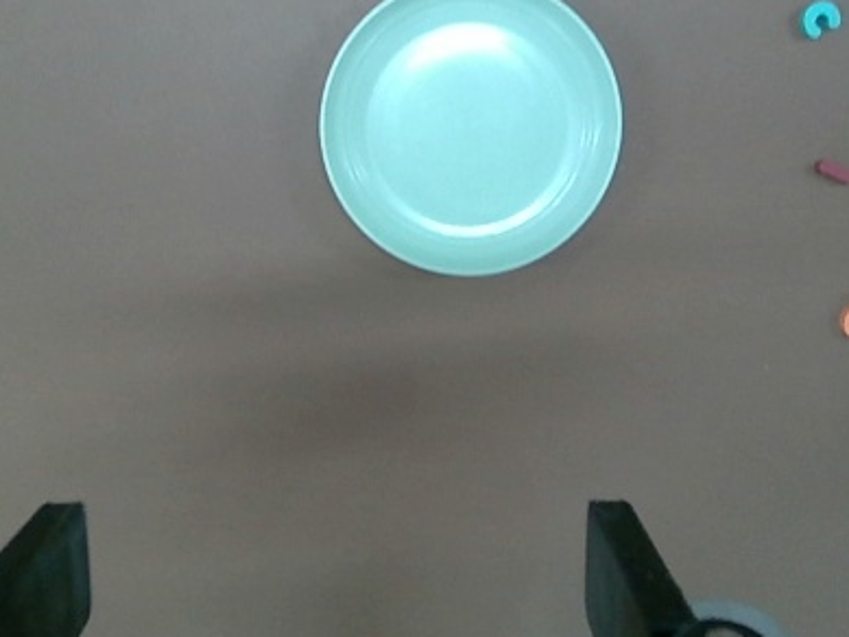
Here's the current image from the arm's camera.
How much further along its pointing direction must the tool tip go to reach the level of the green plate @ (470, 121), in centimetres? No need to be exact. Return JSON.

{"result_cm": 42}

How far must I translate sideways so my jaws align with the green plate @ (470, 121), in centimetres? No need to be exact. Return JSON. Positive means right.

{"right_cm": 6}

